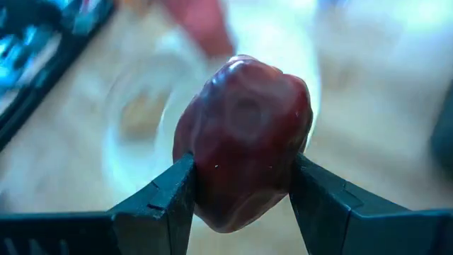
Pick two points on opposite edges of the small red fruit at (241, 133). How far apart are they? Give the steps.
Real span ~ 7.3 cm
Opposite edges: (209, 226), (266, 65)
Span in the image = sqrt((266 - 209)**2 + (226 - 65)**2) = 171 px
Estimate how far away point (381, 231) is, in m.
0.051
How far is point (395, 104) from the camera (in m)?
0.259
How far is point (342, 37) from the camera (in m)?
0.317
